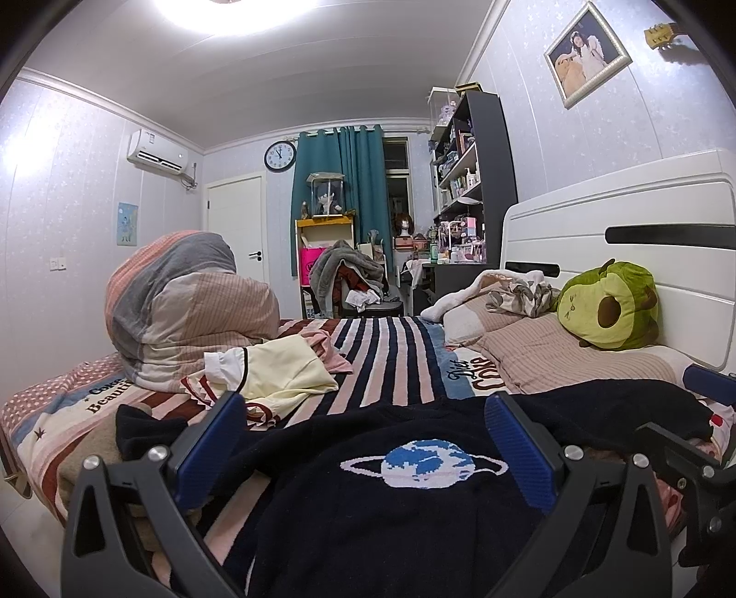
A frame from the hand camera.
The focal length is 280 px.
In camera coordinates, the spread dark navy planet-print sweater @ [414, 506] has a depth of 283 millimeters.
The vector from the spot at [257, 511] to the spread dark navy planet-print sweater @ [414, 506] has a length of 205 millimeters.
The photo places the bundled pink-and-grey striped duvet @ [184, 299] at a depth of 683 millimeters.
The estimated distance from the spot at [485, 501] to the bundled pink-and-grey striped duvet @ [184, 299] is 833 millimeters.
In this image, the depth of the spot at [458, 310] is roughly 1172 millimeters.
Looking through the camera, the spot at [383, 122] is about 2847 millimeters away.
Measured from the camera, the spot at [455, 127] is 1810 millimeters away.
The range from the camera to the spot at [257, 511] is 283 millimeters.
